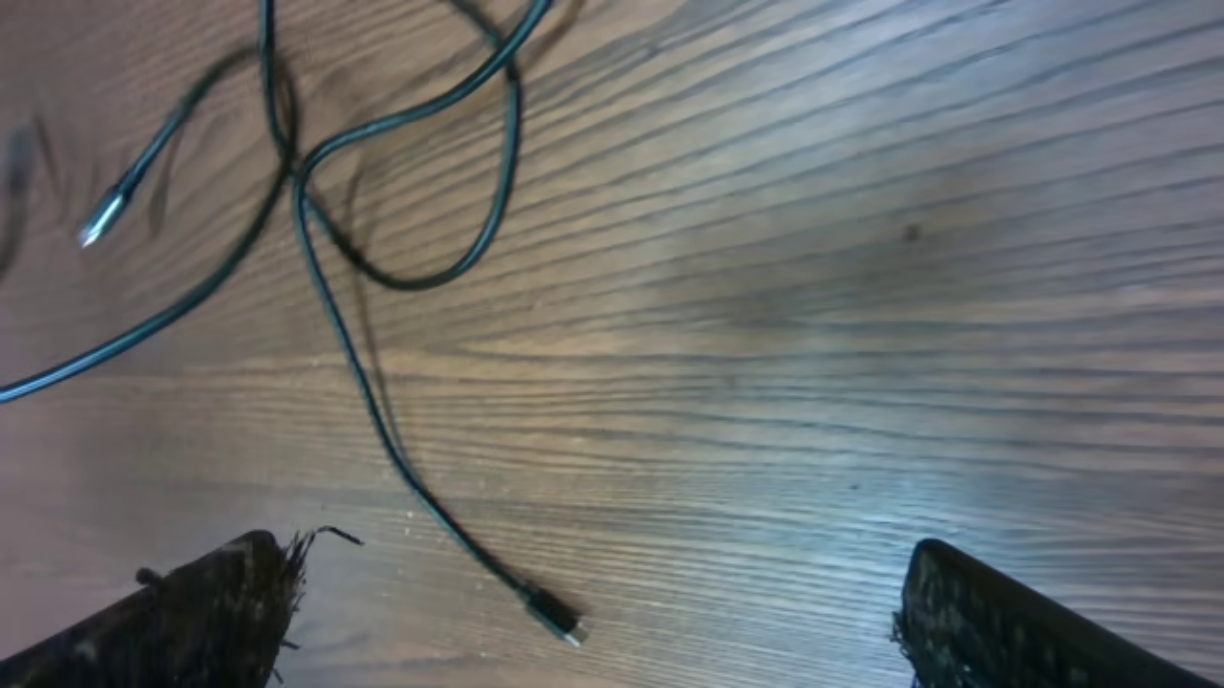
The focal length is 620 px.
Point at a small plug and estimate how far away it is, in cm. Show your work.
Location: (549, 610)
Edge pixels: (525, 591), (584, 639)
Size in the image = √((584 - 525)² + (639 - 591)²) = 76 px
Actual size ≈ 3.4 cm
Distance from the camera = focal length × actual size / size in the image = 620 × 3.4 / 76 = 27.7 cm
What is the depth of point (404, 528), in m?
0.310
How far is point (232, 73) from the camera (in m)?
0.277
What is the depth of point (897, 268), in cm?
18.4
